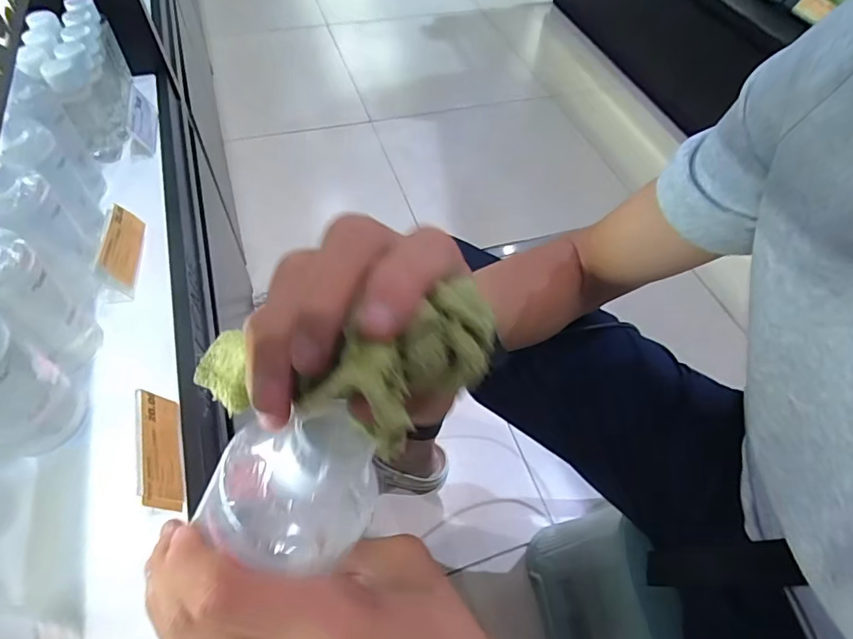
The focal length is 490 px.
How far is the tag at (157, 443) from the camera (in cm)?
35.9
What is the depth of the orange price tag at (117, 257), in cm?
46.5
